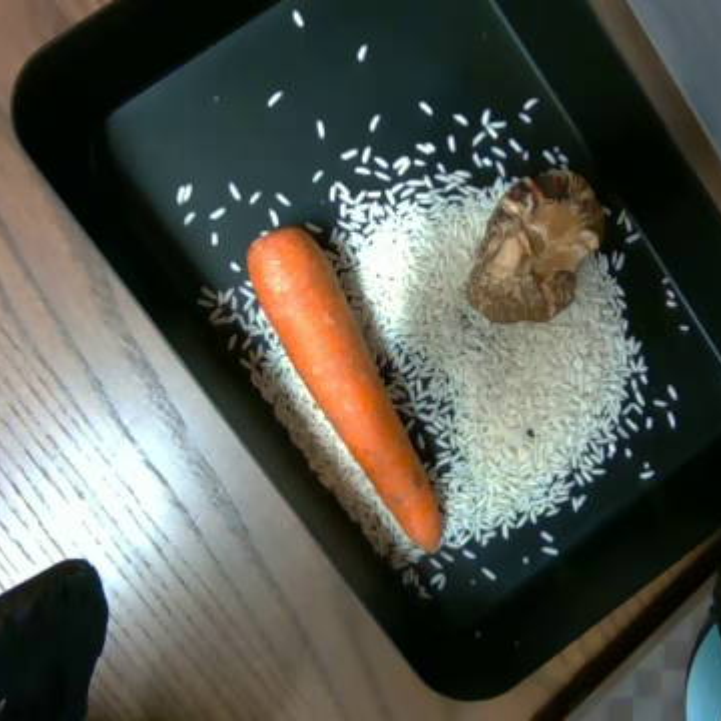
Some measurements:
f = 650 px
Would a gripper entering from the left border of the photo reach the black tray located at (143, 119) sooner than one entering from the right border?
yes
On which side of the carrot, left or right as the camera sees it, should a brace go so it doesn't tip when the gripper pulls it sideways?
right
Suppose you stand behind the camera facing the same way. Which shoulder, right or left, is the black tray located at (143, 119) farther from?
right
